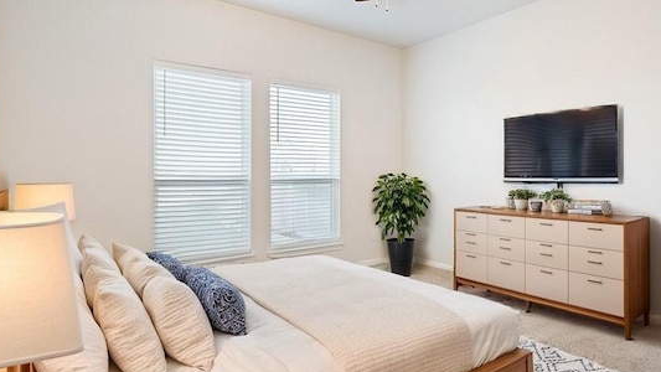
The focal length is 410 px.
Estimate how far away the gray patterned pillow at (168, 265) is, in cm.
208.6
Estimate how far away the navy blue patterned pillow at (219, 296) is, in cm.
169.8
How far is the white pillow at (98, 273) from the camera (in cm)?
169.3
